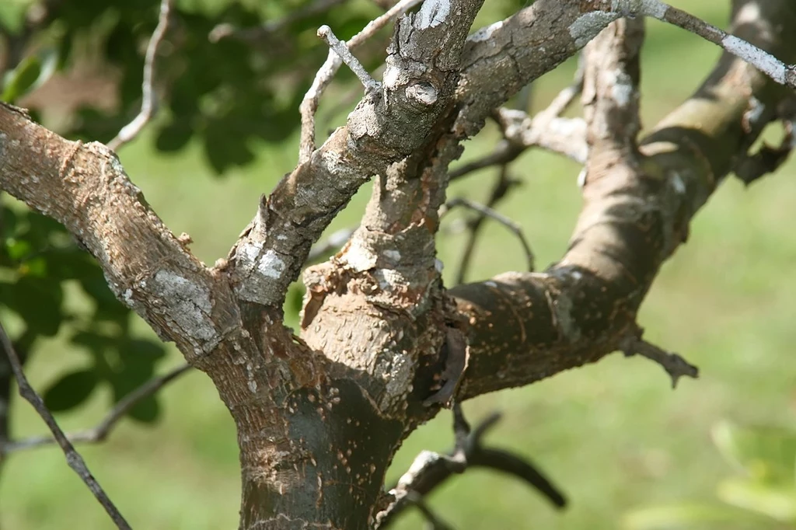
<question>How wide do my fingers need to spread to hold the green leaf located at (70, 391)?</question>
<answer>Roughly 2.5 cm.</answer>
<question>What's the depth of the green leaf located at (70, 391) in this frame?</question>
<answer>Roughly 107.8 cm.</answer>
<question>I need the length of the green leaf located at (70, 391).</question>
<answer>Roughly 4.5 cm.</answer>
